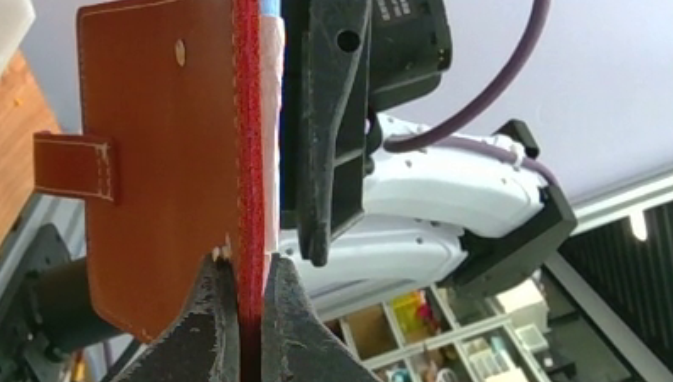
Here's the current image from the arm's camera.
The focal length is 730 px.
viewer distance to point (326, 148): 0.219m
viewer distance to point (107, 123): 0.179m
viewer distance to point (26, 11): 0.498m
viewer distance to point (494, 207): 0.528m
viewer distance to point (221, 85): 0.133m
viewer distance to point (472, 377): 4.569m
